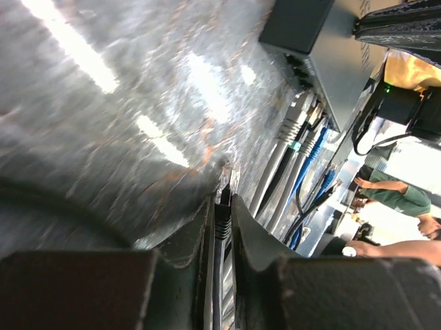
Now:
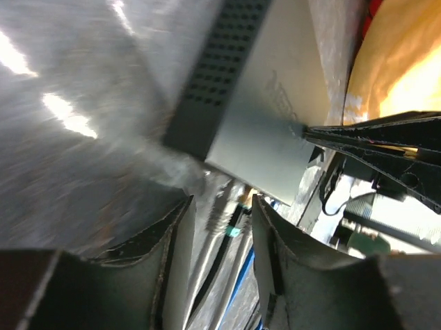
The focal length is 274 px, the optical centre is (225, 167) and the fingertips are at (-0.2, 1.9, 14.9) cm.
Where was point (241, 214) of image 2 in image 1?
[305, 129]
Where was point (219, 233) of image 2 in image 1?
[288, 143]
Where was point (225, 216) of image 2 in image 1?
[296, 126]
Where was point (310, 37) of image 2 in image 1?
out of view
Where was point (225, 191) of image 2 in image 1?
[297, 102]
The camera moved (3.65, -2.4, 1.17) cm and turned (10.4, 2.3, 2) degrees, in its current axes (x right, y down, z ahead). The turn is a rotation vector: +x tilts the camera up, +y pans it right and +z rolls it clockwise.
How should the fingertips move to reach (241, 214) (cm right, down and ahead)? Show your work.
Same point in image 1: (305, 129)
Lens distortion: small
Without the rotation = (305, 129) rotated by (-10.4, -2.3, -2) degrees = (292, 177)
Parallax in x = 292 - 241 = 51 px
Pixels from centre = 292 - 225 = 67 px
Depth = (focal length * move right - pixels from centre * move ahead) / parallax = (274 * 3.65 - 67 * 1.17) / 51 = (1000.1 - 78.39) / 51 = 921.71 / 51 = 18.1 cm
Right of the camera = (x - centre x) * depth / focal length = (241 - 225) * 18.1 / 274 = 1.1 cm
Down from the camera = (y - centre y) * depth / focal length = (214 - 167) * 18.1 / 274 = 3.1 cm
Offset = (right, down, depth) - fingertips = (1.1, 3.1, 18.1) - (-0.2, 1.9, 14.9) = (1.3, 1.2, 3.2) cm
Would the fingertips close on that exact spot? no
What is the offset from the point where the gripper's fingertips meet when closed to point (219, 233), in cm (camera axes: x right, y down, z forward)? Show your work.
Same point in image 1: (288, 143)
Lens distortion: small
Without the rotation = (288, 143) rotated by (-10.4, -2.3, -2) degrees = (276, 191)
Parallax in x = 276 - 219 = 57 px
Pixels from centre = 276 - 225 = 51 px
Depth = (focal length * move right - pixels from centre * move ahead) / parallax = (274 * 3.65 - 51 * 1.17) / 57 = (1000.1 - 59.67) / 57 = 940.43 / 57 = 16.5 cm
Right of the camera = (x - centre x) * depth / focal length = (219 - 225) * 16.5 / 274 = -0.4 cm
Down from the camera = (y - centre y) * depth / focal length = (233 - 167) * 16.5 / 274 = 4.0 cm
Offset = (right, down, depth) - fingertips = (-0.4, 4.0, 16.5) - (-0.2, 1.9, 14.9) = (-0.2, 2.1, 1.6) cm
Would the fingertips close on that exact spot? no
